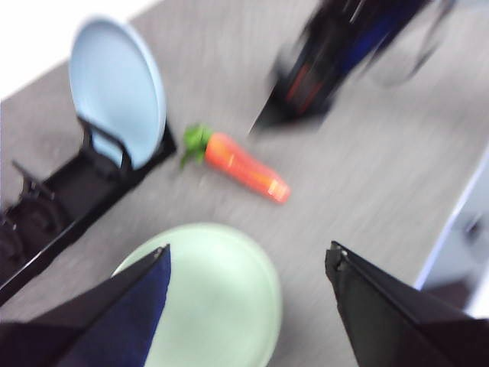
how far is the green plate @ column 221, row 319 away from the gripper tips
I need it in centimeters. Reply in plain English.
Right now, the green plate @ column 221, row 319 is 28.0 centimeters from the gripper tips.
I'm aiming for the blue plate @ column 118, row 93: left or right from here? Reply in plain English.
Relative to the end effector, the blue plate @ column 118, row 93 falls on the left.
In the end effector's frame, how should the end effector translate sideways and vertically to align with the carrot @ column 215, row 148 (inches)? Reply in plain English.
Aligning the claw with the carrot @ column 215, row 148 in the gripper's own frame takes 1.9 inches to the left and 2.0 inches down.
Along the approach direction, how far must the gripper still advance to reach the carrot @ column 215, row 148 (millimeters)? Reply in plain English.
In the pointing direction, the distance still to close between the jaws and the carrot @ column 215, row 148 is 357 millimeters.
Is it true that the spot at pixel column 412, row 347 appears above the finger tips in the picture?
No.
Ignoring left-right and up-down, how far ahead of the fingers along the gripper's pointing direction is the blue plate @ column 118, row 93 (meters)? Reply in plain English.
Depth-wise, along the approach, the blue plate @ column 118, row 93 lies in front of the fingers by 0.394 meters.
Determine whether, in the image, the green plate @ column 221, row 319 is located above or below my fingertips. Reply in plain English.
The green plate @ column 221, row 319 appears below the fingertips in the image.
